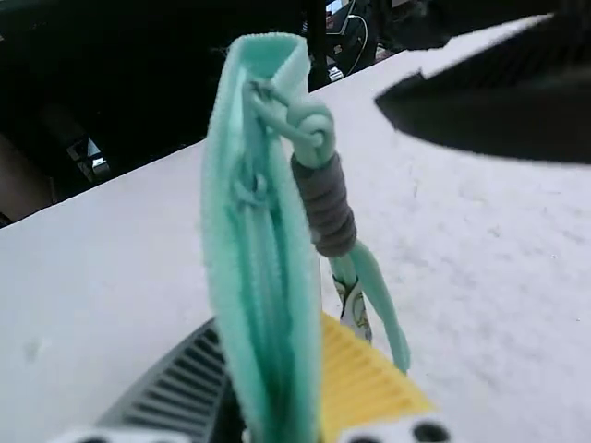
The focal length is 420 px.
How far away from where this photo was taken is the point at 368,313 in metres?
0.295

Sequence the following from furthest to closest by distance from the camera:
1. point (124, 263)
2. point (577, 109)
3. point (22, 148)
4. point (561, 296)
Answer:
point (22, 148) → point (124, 263) → point (561, 296) → point (577, 109)

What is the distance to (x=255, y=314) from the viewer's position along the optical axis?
0.275 ft

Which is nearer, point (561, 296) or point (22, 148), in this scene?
point (561, 296)

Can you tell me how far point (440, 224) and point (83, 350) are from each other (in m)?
0.300

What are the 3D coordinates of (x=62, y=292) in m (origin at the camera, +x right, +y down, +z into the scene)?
(-0.209, 0.062, 0.374)

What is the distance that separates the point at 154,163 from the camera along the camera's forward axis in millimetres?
492

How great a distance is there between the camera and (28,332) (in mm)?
348

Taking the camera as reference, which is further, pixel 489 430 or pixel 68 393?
pixel 68 393

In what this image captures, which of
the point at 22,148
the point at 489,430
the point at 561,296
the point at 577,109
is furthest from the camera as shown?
the point at 22,148

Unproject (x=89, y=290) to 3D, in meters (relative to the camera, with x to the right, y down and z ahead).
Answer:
(-0.183, 0.059, 0.370)

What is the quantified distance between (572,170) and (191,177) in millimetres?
363

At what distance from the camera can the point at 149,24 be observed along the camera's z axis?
595 mm

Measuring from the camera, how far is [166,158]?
49.6 cm

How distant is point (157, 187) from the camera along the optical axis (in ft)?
1.500

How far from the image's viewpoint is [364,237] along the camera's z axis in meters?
0.348

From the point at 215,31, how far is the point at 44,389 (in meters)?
0.538

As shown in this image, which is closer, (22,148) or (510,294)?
(510,294)

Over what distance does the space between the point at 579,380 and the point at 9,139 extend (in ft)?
4.661

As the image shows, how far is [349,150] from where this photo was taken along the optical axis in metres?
0.435

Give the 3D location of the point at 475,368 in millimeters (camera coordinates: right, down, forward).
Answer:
(109, 89, 255)

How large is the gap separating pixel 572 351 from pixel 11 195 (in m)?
1.152

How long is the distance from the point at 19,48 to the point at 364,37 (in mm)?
1114
